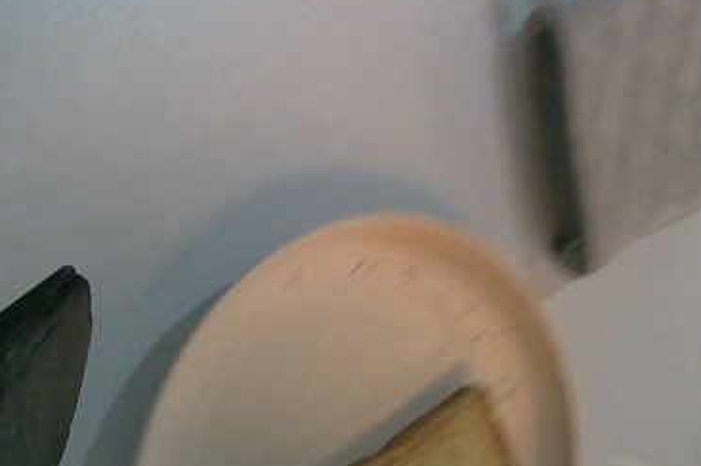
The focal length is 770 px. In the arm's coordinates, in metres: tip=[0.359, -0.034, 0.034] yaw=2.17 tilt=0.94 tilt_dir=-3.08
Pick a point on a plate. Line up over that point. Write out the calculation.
Plate: pixel (377, 314)
Spot straight below the gripper: (6, 308)
Gap right in the image ≈ 0.148 m
Gap up in the image ≈ 0.002 m
Image right, in the arm's axes = (cos(yaw), sin(yaw)) = (cos(2.17), sin(2.17)) = (-0.564, 0.826)
Image up, in the arm's axes = (-sin(yaw), cos(yaw)) = (-0.826, -0.564)
Move = gap right × image right + gap up × image up = 0.148 × (-0.564, 0.826) + 0.002 × (-0.826, -0.564) = (-0.085, 0.121) m
Target = tip + move = (0.359, -0.034) + (-0.085, 0.121) = (0.274, 0.087) m
Distance to move = √((-0.085)² + 0.121²) = 0.148 m
Lined up before the move (within 0.02 m)? 0.148 ≥ 0.02, so no
